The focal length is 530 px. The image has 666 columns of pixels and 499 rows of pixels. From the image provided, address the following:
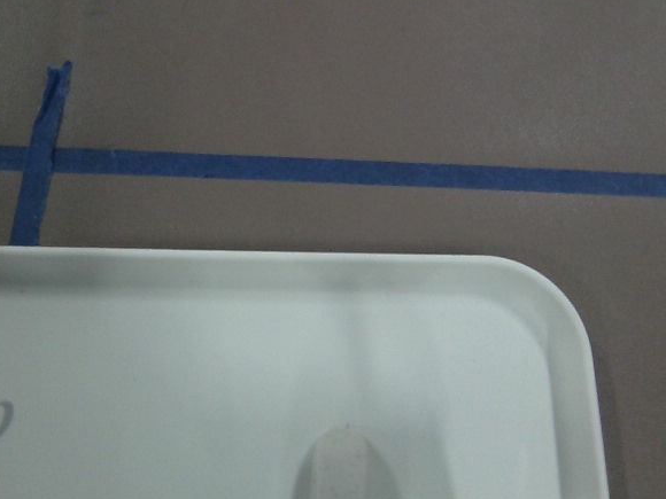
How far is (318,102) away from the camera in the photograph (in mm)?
207

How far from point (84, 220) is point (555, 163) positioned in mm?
176

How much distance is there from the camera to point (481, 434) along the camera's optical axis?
0.18 m

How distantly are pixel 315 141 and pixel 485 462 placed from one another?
0.13 meters

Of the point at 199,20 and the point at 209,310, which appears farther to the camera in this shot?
the point at 199,20

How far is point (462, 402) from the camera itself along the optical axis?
179 mm

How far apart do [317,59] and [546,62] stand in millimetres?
94

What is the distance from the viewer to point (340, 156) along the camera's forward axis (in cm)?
20.1

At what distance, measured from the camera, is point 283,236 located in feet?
0.62

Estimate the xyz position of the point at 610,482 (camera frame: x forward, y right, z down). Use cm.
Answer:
(17.4, 9.1, 7.6)

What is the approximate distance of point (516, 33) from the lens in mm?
221

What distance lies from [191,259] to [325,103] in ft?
0.26

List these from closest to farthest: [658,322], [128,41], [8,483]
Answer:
[8,483] → [658,322] → [128,41]

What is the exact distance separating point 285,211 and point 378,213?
3.4cm

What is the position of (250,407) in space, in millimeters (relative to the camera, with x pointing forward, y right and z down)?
(174, -27, 52)

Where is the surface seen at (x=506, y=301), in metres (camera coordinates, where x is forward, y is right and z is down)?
(0.187, 0.061, 0.018)

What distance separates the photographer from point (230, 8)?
0.712ft

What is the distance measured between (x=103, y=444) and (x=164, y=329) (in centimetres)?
4.0

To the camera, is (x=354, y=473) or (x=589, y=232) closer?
(x=354, y=473)

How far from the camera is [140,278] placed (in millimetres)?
182

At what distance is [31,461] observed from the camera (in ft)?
0.55

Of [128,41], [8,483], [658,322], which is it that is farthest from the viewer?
[128,41]

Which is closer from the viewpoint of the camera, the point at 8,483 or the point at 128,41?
the point at 8,483
